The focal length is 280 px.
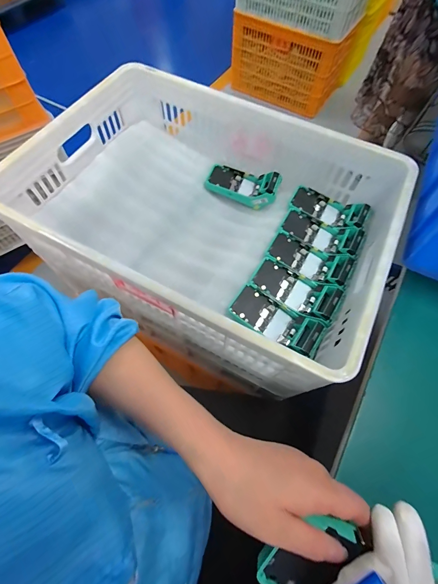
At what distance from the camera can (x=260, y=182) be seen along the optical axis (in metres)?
0.696

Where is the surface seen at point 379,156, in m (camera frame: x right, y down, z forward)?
(0.300, -0.254, 0.529)

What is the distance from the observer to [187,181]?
69.9 centimetres

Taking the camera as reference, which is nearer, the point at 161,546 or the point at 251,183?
the point at 161,546

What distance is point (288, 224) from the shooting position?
62.3cm

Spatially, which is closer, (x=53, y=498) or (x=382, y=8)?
(x=53, y=498)

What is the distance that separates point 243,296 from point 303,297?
125 millimetres

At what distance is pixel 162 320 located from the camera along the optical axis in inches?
22.06

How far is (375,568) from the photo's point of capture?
182 mm

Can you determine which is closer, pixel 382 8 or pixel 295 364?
pixel 295 364

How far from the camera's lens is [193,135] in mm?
724

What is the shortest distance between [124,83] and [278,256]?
0.520m

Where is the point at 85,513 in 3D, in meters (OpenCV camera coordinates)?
(-0.095, 0.157, 0.200)

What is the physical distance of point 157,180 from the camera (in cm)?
68.6

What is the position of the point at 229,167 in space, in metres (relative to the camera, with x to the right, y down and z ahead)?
(0.026, -0.318, 0.722)

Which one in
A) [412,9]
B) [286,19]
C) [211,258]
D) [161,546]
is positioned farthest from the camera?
[286,19]

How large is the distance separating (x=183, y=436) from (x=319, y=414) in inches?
22.24

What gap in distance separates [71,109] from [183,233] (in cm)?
32.6

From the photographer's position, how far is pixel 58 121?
55.3cm

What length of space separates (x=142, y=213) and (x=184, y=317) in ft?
1.018

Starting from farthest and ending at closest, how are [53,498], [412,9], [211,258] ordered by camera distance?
[412,9]
[211,258]
[53,498]

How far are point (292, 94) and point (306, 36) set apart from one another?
1.092ft

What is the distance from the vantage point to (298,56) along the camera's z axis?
5.705 ft
